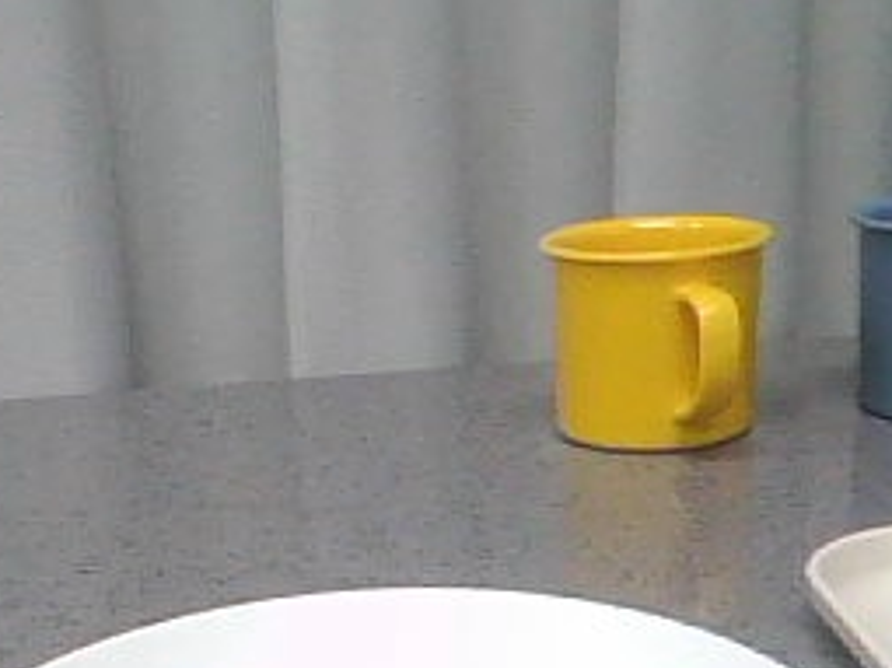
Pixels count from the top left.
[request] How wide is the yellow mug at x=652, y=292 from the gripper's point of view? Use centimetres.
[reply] I'd estimate 6.4 centimetres.
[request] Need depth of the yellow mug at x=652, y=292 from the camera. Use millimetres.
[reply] Looks like 548 millimetres.
